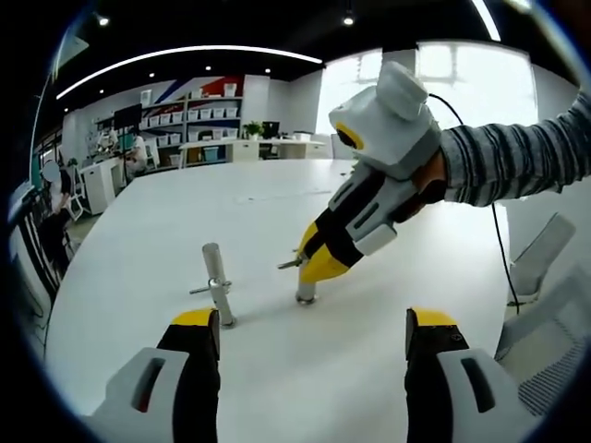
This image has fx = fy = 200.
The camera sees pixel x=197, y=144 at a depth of 2.6 m.
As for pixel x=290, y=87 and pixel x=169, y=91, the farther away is pixel x=290, y=87.
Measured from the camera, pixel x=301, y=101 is 4.5 m away.
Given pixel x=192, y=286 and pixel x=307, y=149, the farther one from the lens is pixel x=307, y=149.
